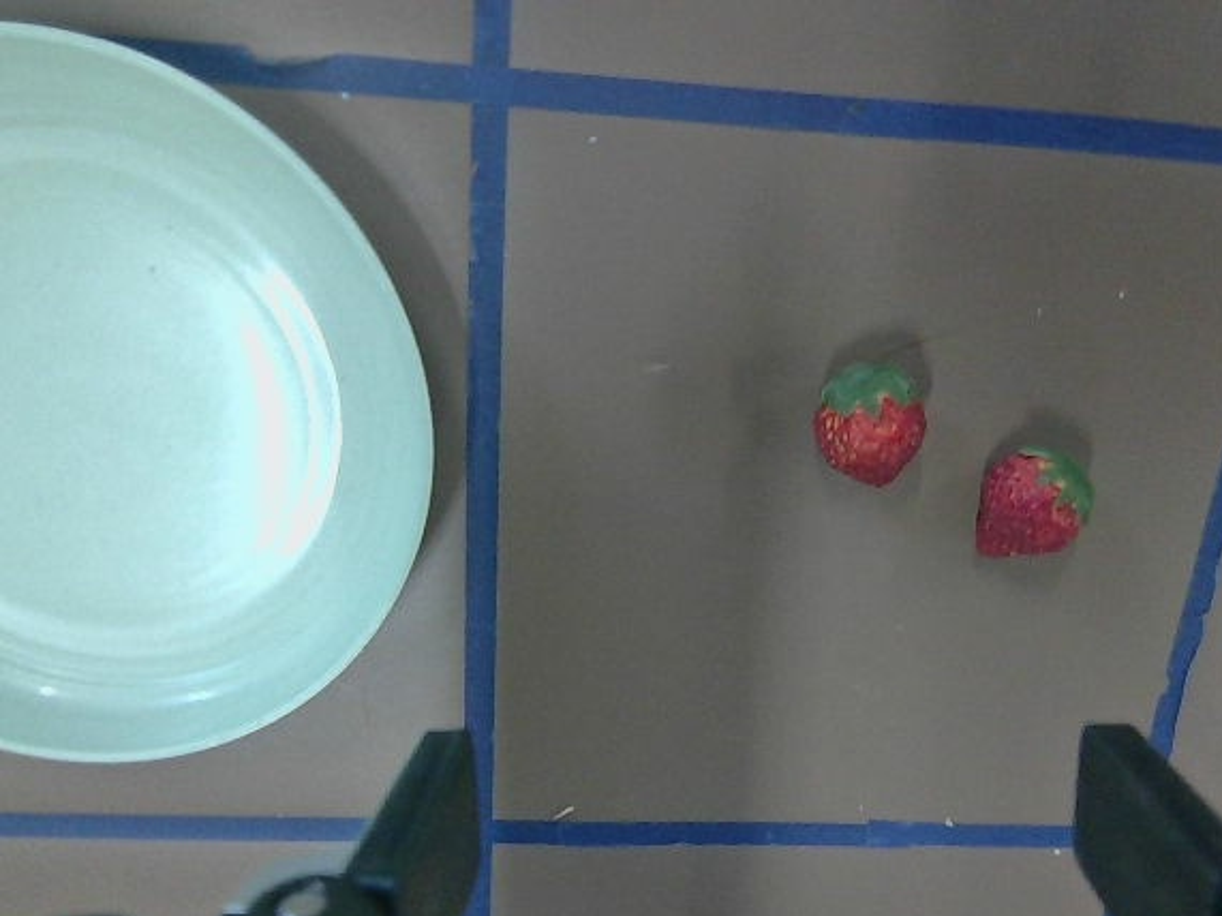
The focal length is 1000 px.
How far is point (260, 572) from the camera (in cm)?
30.0
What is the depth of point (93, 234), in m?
0.267
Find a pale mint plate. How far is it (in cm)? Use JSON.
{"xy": [217, 422], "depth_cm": 28.6}
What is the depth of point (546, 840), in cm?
35.0
